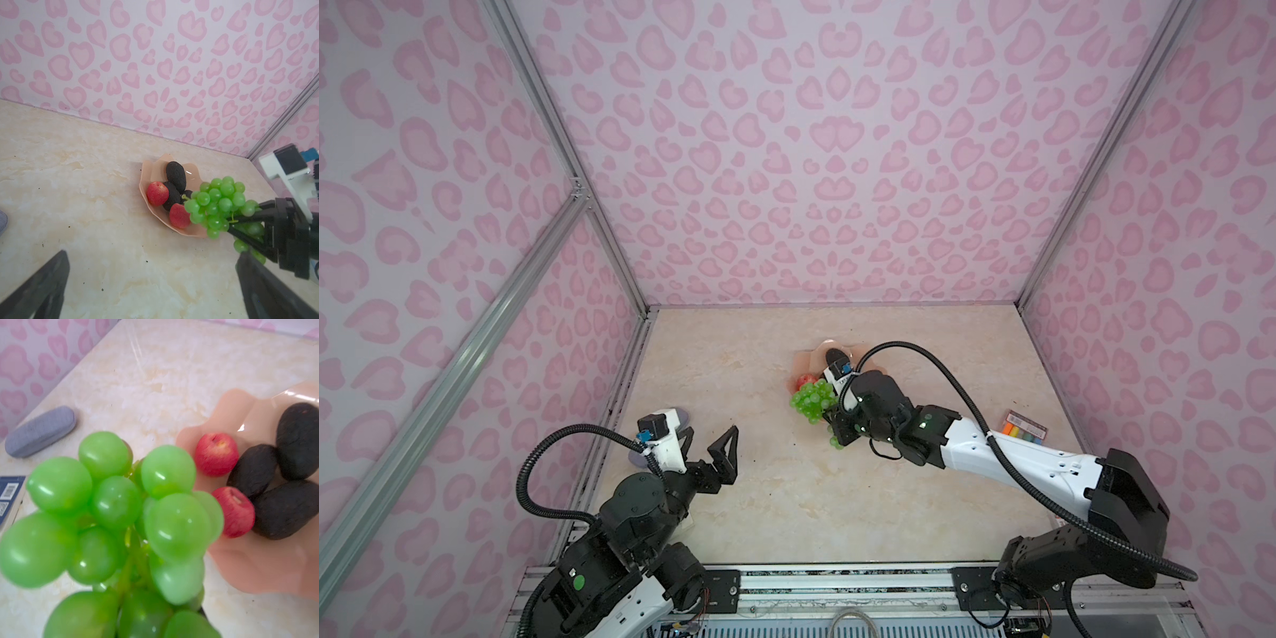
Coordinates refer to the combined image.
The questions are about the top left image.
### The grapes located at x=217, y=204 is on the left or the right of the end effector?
right

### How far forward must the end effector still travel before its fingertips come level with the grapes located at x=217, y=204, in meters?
0.170m

